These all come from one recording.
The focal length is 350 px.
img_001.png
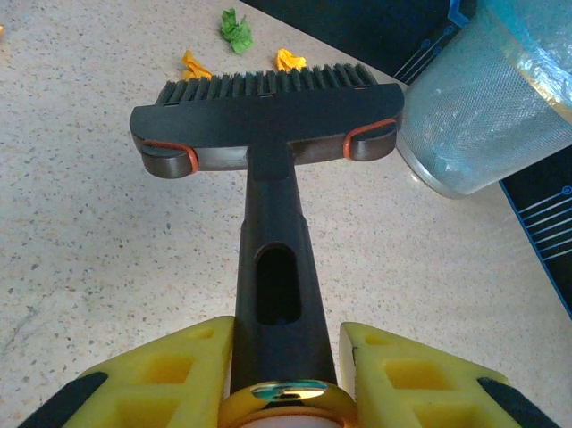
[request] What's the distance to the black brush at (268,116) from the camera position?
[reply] 15.2 cm
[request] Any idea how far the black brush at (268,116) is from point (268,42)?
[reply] 42.2 cm
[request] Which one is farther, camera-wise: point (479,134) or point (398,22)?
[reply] point (398,22)
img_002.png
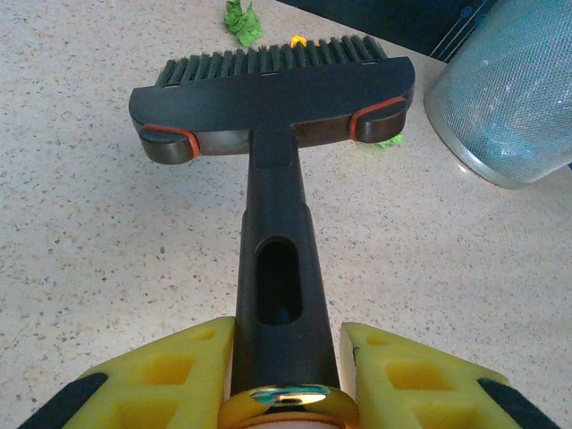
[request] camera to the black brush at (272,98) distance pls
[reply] 15.4 cm
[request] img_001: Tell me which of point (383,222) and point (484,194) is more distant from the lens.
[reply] point (484,194)
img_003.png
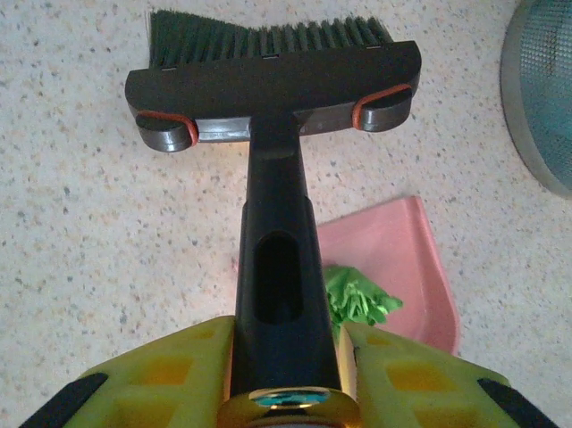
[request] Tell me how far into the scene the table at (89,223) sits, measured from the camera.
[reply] 20.5 cm
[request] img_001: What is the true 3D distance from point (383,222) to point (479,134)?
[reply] 19.5 cm
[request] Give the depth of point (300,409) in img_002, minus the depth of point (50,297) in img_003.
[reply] -13.2 cm
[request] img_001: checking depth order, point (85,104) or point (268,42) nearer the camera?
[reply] point (85,104)
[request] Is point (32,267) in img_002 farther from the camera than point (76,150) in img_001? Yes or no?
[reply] no
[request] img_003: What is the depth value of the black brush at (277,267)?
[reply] 9.5 cm
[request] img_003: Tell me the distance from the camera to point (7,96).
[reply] 19.1 cm
